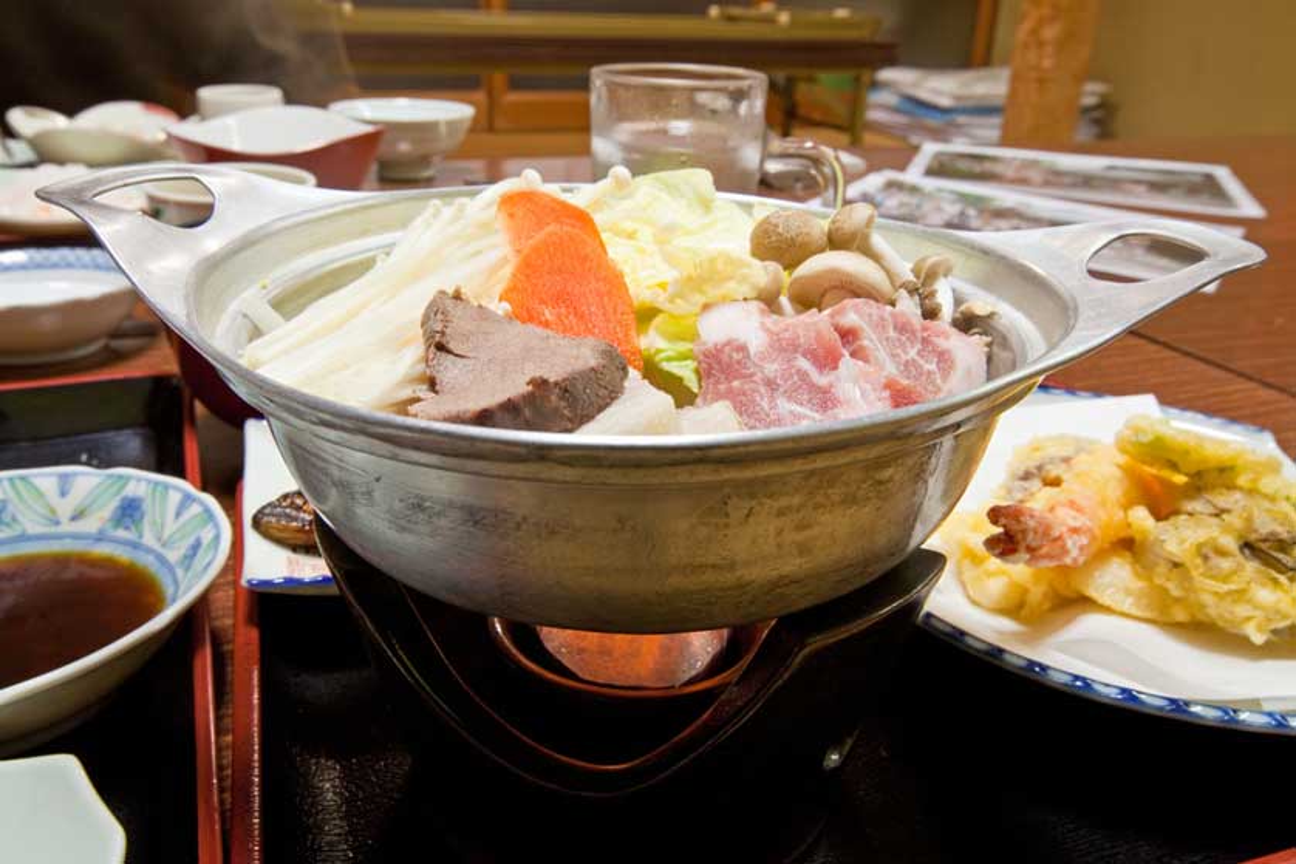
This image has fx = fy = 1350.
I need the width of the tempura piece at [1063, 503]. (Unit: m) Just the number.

0.044

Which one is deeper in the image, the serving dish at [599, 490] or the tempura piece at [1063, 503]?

tempura piece

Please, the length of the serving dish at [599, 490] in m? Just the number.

0.226

